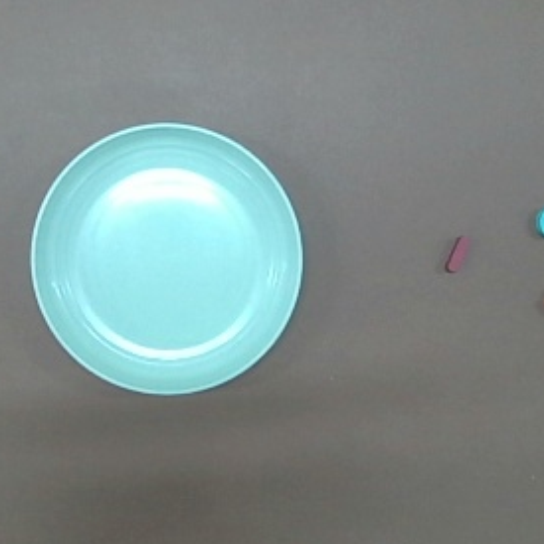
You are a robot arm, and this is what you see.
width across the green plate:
19.8 centimeters
